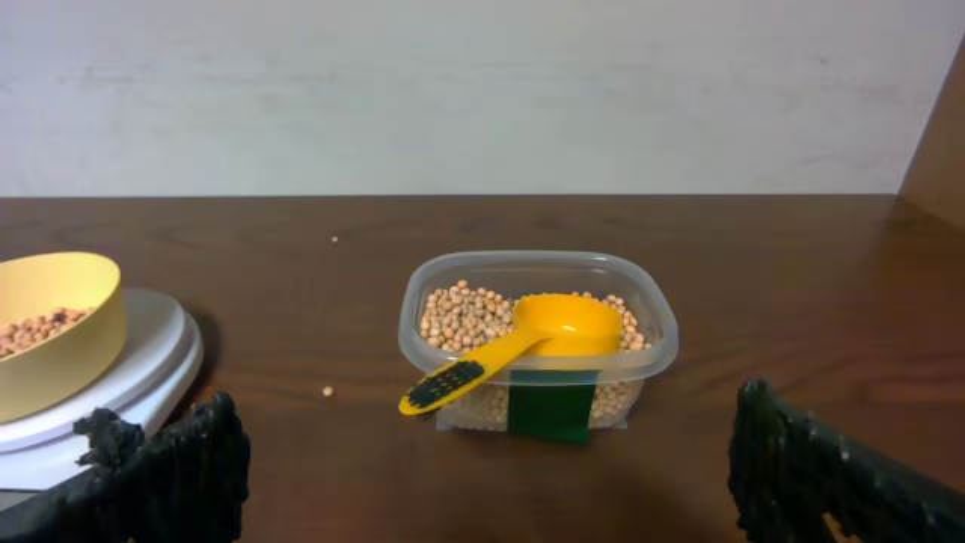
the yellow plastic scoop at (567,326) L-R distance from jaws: right 2.1 inches
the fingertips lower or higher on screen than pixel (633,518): higher
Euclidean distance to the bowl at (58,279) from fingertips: 14.2 inches
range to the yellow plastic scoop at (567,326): 11.5 inches
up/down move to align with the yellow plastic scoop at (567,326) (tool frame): down 3.2 inches
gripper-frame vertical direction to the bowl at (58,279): down
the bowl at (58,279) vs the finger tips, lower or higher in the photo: higher
